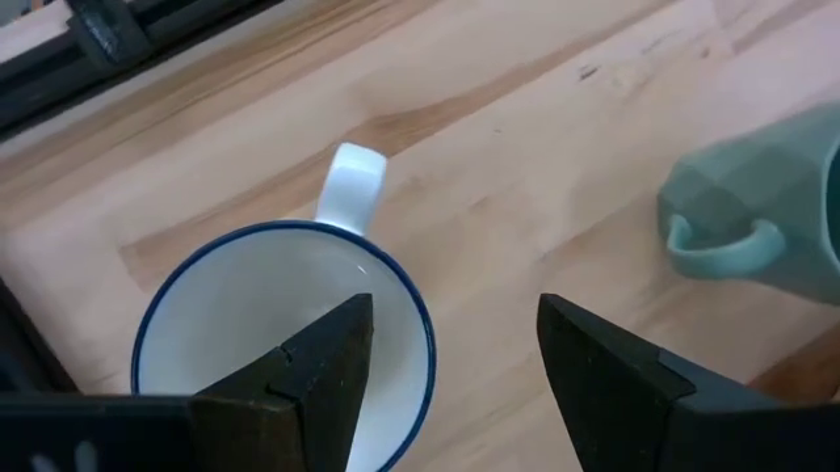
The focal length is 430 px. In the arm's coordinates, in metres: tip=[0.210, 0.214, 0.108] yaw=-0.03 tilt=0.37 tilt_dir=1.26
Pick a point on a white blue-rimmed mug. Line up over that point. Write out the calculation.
White blue-rimmed mug: pixel (281, 269)
Going straight down, the gripper lands at: (417, 276)
Error right in the image ≈ -0.048 m
Error up in the image ≈ 0.012 m
Image right, in the arm's axes = (cos(yaw), sin(yaw)) = (cos(-0.03), sin(-0.03)) = (1.000, -0.030)
Image up, in the arm's axes = (-sin(yaw), cos(yaw)) = (0.030, 1.000)
Move = error right × image right + error up × image up = -0.048 × (1.000, -0.030) + 0.012 × (0.030, 1.000) = (-0.048, 0.013) m
New position = tip + move = (0.210, 0.214) + (-0.048, 0.013) = (0.162, 0.227) m
Distance to move = √((-0.048)² + 0.013²) = 0.050 m
Lined up to begin with (within 0.02 m)? 0.050 ≥ 0.02, so no
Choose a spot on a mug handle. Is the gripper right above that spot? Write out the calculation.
Mug handle: pixel (348, 201)
Going straight down, the gripper lands at: (417, 276)
Error right in the image ≈ -0.030 m
Error up in the image ≈ 0.031 m
Image right, in the arm's axes = (cos(yaw), sin(yaw)) = (cos(-0.03), sin(-0.03)) = (1.000, -0.030)
Image up, in the arm's axes = (-sin(yaw), cos(yaw)) = (0.030, 1.000)
Move = error right × image right + error up × image up = -0.030 × (1.000, -0.030) + 0.031 × (0.030, 1.000) = (-0.029, 0.032) m
New position = tip + move = (0.210, 0.214) + (-0.029, 0.032) = (0.181, 0.246) m
Distance to move = √((-0.029)² + 0.032²) = 0.043 m
Lined up (within 0.02 m)? 0.043 ≥ 0.02, so no
